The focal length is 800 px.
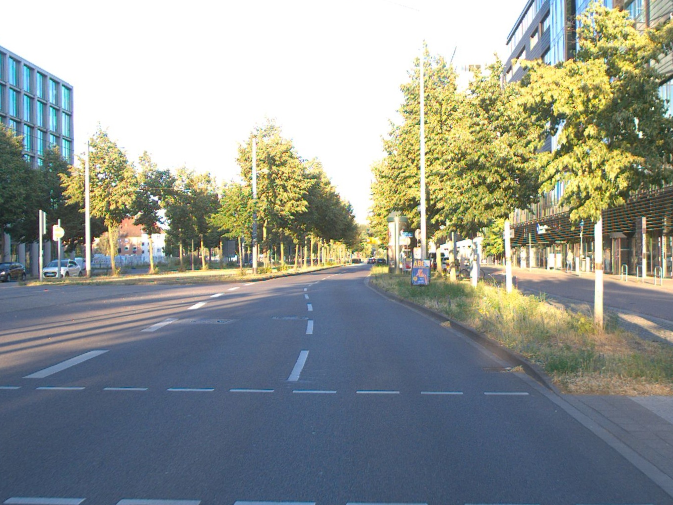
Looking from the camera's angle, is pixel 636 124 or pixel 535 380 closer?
pixel 535 380

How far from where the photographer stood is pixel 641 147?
11326 mm

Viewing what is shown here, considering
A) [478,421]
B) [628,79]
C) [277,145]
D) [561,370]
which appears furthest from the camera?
[277,145]

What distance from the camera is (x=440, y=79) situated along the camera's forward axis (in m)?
38.4

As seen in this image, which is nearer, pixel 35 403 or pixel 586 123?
pixel 35 403

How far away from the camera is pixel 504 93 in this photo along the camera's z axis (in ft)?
68.0

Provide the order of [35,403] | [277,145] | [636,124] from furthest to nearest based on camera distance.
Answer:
[277,145] → [636,124] → [35,403]

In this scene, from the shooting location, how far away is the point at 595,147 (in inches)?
447

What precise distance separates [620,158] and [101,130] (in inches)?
2122

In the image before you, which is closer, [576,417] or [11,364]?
[576,417]

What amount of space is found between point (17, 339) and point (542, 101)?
9.62 meters

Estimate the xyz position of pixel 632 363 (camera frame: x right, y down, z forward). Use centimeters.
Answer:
(382, 136, 1012)

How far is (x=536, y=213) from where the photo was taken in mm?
21623

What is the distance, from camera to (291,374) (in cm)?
1036

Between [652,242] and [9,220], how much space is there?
50553 millimetres

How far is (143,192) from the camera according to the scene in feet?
228

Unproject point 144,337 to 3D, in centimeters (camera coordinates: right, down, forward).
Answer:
(-348, 146, 1482)

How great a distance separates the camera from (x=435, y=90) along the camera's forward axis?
38786 millimetres

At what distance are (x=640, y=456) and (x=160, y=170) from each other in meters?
67.0

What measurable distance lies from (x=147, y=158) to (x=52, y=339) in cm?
5817

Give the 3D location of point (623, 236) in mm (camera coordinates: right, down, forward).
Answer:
(19307, -1007, 52796)

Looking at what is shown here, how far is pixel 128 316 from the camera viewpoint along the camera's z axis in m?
19.2

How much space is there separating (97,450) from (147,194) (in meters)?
65.3
